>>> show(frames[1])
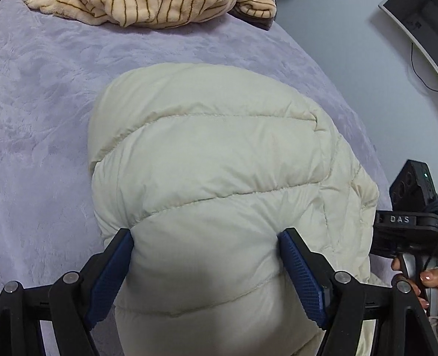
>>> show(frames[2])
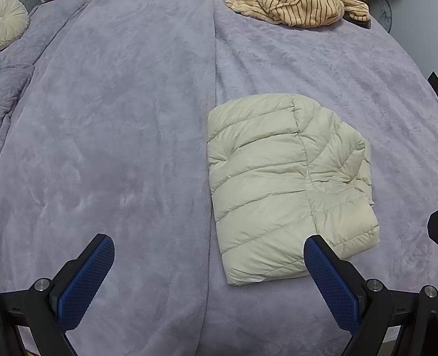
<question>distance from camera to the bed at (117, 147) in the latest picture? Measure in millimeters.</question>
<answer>approximately 435 mm</answer>
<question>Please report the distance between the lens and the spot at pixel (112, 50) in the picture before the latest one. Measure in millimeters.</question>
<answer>approximately 243 mm</answer>
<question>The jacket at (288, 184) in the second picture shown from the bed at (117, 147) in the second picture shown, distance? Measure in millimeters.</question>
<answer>approximately 345 mm</answer>
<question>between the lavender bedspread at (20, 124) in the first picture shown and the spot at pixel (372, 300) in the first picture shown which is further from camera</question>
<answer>the lavender bedspread at (20, 124) in the first picture shown</answer>
